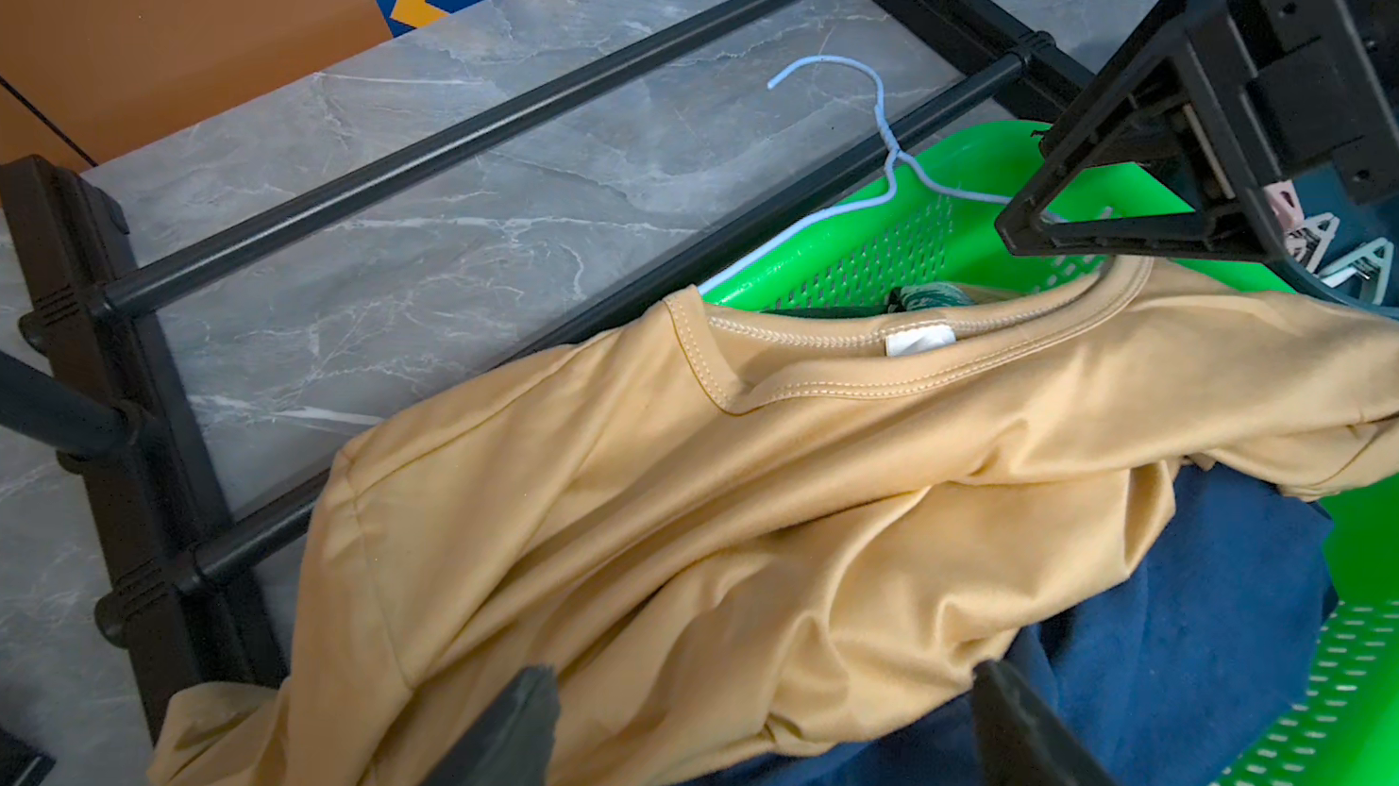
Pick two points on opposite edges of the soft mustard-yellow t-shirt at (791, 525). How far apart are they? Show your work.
Physical size ≈ 13.8 cm
Opposite edges: (730, 311), (853, 740)
Size in the image = √((853 - 730)² + (740 - 311)²) = 446 px
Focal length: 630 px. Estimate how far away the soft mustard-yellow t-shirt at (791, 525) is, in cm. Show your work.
Distance = focal length × physical size / size in the image = 630 × 13.8 / 446 = 19.5 cm
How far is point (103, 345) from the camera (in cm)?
30.7
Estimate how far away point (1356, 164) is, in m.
0.167
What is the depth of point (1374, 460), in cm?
23.2
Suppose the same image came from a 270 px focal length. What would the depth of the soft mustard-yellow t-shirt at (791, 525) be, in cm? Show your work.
Distance = focal length × physical size / size in the image = 270 × 13.8 / 446 = 8.4 cm
